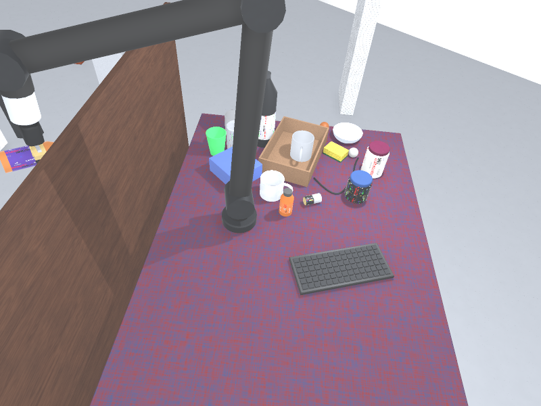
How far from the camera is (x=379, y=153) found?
137.5 centimetres

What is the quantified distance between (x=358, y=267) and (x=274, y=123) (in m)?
0.674

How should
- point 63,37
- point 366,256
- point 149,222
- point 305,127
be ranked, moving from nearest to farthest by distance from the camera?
1. point 63,37
2. point 366,256
3. point 149,222
4. point 305,127

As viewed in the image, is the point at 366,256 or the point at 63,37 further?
the point at 366,256

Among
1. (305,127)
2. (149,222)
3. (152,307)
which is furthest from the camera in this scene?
(305,127)

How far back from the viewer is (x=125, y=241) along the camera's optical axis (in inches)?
47.02

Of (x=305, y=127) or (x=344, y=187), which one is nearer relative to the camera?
(x=344, y=187)

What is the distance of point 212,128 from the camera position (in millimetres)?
1471

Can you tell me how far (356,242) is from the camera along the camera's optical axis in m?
1.245

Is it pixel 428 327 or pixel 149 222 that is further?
pixel 149 222

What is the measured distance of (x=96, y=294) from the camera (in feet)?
3.382

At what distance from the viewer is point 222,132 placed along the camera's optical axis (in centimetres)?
147.9

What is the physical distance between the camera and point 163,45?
1352mm

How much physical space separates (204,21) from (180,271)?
70.0 cm

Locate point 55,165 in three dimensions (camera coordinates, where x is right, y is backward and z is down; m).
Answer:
(-0.451, -0.784, -0.079)

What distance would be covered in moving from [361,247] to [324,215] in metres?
0.181

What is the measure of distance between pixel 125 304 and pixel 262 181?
2.039 feet

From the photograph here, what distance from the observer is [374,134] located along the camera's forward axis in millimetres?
1668

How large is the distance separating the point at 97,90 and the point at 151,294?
570mm

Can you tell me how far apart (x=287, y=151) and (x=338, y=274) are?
0.611 meters

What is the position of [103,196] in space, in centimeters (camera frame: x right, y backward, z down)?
(-45.3, -101.4, -1.7)

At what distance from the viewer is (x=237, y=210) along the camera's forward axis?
1.169 m

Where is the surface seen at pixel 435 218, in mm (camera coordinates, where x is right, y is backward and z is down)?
(1076, -2431, 99)
